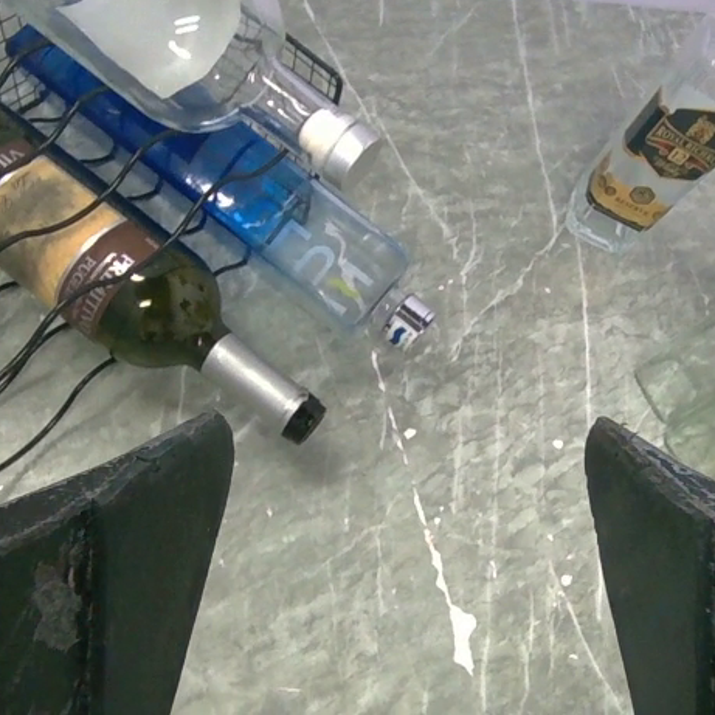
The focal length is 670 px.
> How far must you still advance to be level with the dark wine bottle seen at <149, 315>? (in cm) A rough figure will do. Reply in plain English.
Along the gripper's pointing direction, the dark wine bottle seen at <149, 315> lies ahead of the fingertips by 16 cm.
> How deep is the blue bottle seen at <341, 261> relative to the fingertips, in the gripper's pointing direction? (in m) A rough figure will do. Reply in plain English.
Only counting the approach direction, the blue bottle seen at <341, 261> is forward of the fingertip plane by 0.22 m.
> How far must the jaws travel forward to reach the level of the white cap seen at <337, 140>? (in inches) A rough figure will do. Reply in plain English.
Along where the gripper points, the separation between its tips and the white cap seen at <337, 140> is 8 in.
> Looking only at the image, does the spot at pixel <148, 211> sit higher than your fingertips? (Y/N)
Y.
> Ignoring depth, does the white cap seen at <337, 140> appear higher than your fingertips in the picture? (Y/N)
Y.
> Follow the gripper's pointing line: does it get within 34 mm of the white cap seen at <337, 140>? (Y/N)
N
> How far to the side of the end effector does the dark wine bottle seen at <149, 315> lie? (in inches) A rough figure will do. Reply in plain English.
Relative to the jaws, the side-to-side position of the dark wine bottle seen at <149, 315> is 6 in to the left.
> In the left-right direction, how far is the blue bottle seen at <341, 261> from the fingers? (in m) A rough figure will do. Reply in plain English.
Centering the tool tip on the blue bottle seen at <341, 261> calls for a sideways translation of 0.05 m to the left.
